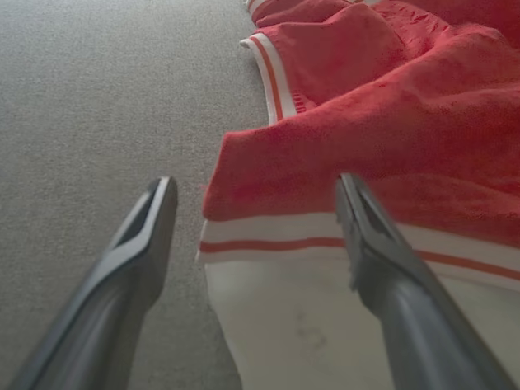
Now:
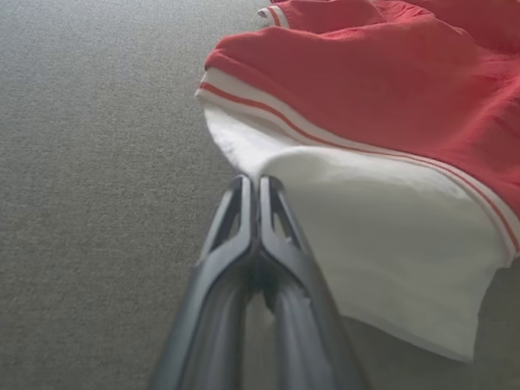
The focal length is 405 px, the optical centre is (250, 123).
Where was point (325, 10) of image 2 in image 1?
[322, 35]
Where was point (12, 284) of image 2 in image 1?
out of view
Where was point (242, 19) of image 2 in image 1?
[222, 54]
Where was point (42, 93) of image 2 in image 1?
out of view
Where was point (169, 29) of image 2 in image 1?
[130, 84]
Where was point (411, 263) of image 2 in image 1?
out of view
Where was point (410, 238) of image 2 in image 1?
out of view
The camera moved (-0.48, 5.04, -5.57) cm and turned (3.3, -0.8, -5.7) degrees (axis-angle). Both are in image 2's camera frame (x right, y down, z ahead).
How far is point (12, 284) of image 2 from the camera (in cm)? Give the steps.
Same point in image 1: out of view, so can't triangulate
Depth ≈ 14.3 cm
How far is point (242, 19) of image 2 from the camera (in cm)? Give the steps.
Same point in image 1: (222, 54)
Lens distortion: small
Corrected for the turn = (222, 54) rotated by (-3.3, 0.8, 5.7) degrees = (234, 76)
Parallax in y = 76 − 19 = 57 px
Pixels from centre = 76 − 123 = -47 px
Depth = (focal length × move down − pixels from centre × move ahead) ÷ parallax = (405 × 5.04 − (-47) × (-5.57)) ÷ 57 = (2041.2 − 261.79) ÷ 57 = 1779.41 ÷ 57 = 31.2 cm
